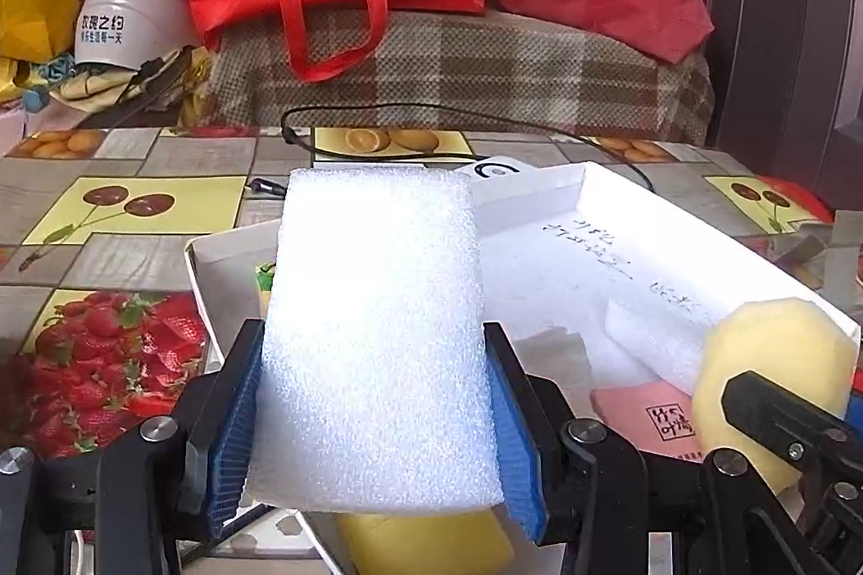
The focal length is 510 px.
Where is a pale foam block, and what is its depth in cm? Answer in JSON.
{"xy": [374, 390], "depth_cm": 10.0}
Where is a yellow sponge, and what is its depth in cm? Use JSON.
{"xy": [410, 560], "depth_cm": 11.5}
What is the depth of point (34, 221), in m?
0.325
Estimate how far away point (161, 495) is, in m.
0.063
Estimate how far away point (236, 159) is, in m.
0.451
